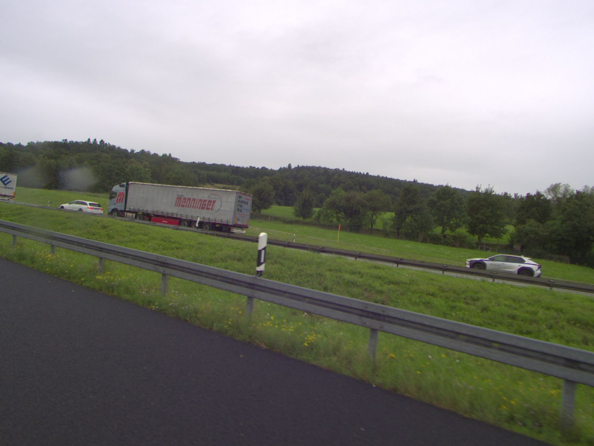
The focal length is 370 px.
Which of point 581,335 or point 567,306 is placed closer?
point 581,335

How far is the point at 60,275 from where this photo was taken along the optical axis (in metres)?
7.64

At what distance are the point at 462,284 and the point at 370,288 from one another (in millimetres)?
2566

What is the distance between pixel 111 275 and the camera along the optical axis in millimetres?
7182

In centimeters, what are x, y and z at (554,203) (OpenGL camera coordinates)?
(4944, 356, -7043)

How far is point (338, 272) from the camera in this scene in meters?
10.6

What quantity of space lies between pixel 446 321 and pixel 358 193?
212ft

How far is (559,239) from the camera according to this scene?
205 feet

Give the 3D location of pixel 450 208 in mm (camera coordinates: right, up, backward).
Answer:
(28041, 2501, -66987)

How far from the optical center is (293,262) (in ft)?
36.1

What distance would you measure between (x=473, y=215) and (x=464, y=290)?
2717 inches

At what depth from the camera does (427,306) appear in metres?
8.19

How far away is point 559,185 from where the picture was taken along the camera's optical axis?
69.2 m

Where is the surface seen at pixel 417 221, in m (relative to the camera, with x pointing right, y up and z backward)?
(20.99, 0.25, -63.50)

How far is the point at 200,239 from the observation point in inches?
557

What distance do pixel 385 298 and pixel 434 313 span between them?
1.28 meters

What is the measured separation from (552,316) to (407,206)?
196ft

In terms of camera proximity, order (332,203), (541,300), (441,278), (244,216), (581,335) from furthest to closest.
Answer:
(332,203) → (244,216) → (441,278) → (541,300) → (581,335)

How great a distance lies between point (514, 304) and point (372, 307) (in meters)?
3.11

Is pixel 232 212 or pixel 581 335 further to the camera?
pixel 232 212

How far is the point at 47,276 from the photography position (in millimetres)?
7276

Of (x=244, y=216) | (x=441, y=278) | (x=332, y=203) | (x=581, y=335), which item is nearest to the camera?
(x=581, y=335)

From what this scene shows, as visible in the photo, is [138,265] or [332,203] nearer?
[138,265]
